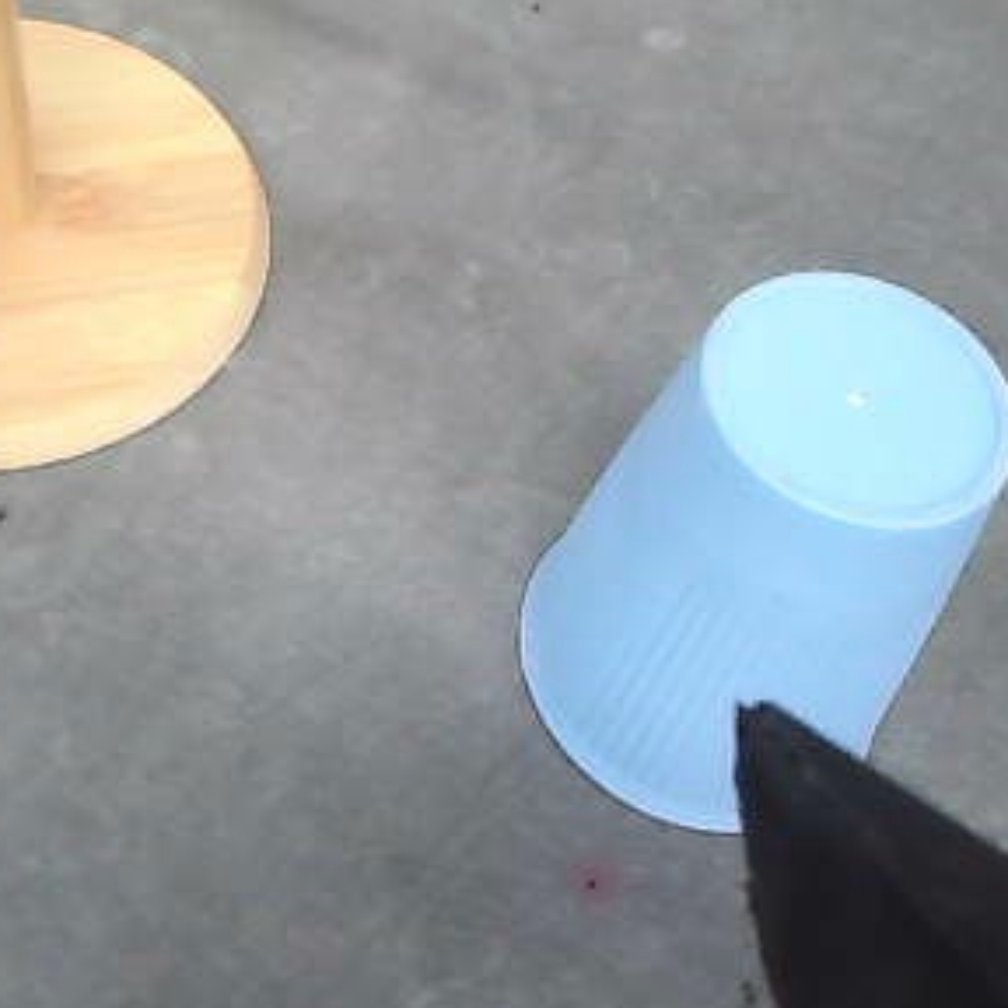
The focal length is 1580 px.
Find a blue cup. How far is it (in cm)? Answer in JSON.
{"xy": [771, 537], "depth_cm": 28.0}
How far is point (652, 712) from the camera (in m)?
0.33
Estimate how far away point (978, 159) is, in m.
0.48
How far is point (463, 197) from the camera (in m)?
0.45
